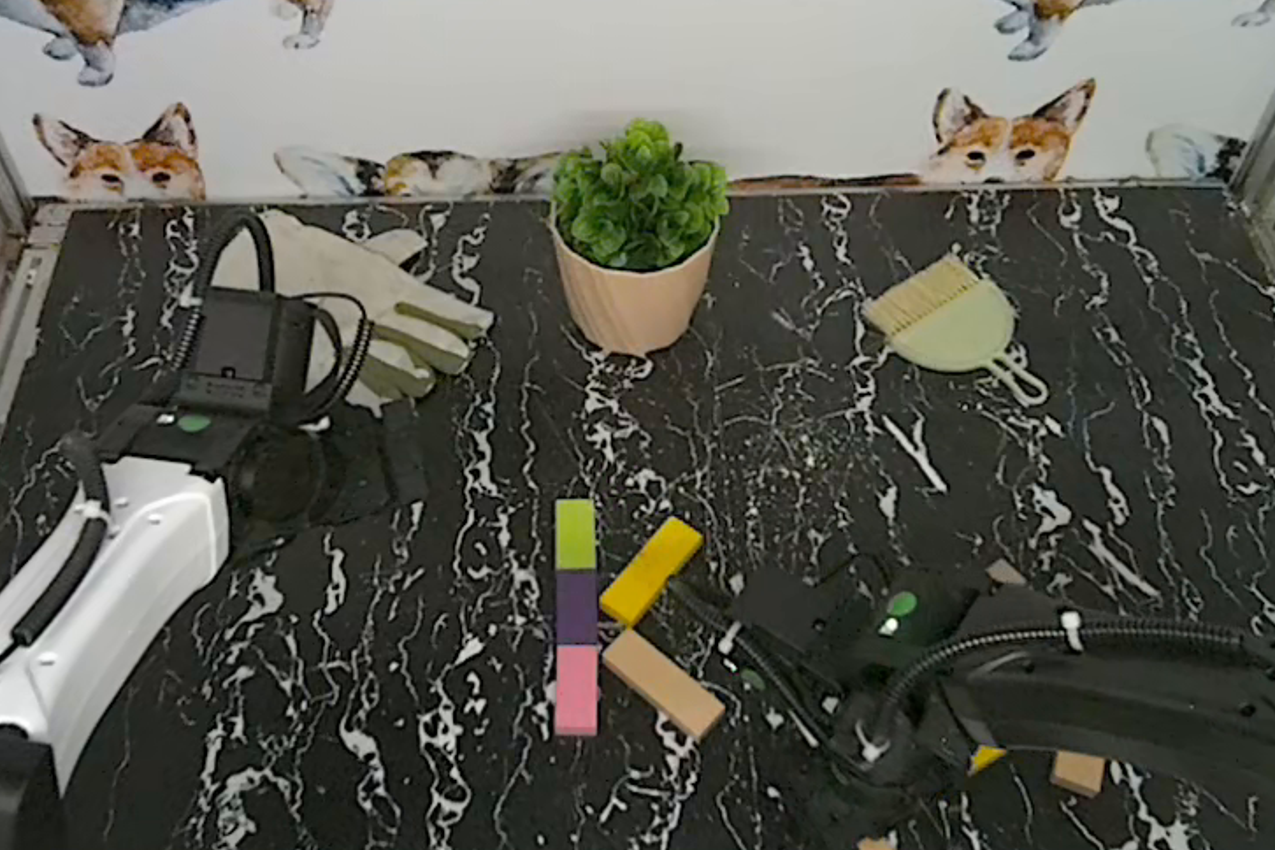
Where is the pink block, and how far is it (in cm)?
(576, 669), 93.3 cm
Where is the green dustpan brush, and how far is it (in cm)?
(956, 318), 114.5 cm
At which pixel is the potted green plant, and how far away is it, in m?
(636, 220), 1.036 m
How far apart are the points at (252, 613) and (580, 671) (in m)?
0.25
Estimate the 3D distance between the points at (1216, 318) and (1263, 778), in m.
0.73
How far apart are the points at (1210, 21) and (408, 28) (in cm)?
70.0
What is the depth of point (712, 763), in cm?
89.7
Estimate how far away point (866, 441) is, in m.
1.07
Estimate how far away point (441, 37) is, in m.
1.15
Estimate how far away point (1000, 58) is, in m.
1.17
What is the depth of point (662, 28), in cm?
113.5
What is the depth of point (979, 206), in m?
1.24
